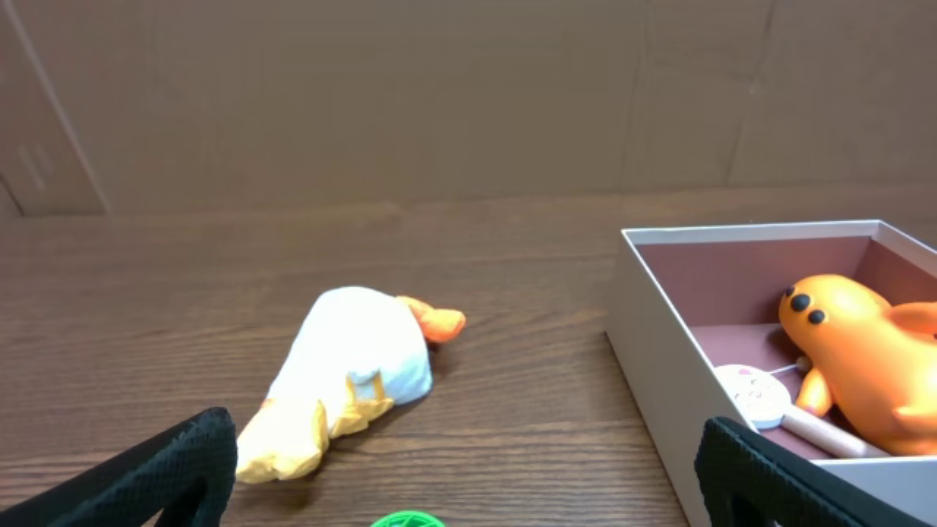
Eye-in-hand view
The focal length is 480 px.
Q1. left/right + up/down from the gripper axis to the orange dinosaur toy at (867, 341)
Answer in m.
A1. 0.238 meters to the right / 0.093 meters down

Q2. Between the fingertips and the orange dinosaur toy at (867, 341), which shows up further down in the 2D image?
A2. the fingertips

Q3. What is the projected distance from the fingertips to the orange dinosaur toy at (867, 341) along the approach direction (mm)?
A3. 163 millimeters

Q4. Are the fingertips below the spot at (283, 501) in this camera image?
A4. no

